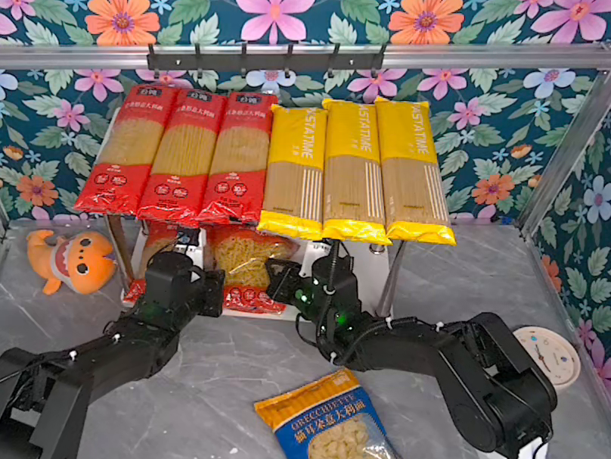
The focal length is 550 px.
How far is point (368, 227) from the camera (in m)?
0.72
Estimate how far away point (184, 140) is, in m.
0.82
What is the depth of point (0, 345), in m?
1.05
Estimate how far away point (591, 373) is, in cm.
104.9
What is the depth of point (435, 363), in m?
0.60
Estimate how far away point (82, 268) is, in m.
1.05
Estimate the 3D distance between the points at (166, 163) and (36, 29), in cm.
36.6
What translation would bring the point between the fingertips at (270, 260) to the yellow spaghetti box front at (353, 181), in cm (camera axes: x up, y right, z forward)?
10.3, 10.1, -23.9
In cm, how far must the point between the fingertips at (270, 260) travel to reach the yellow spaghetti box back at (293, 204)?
27.3
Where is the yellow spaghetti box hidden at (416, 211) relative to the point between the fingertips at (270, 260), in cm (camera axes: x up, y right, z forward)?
5.6, 17.4, -28.2
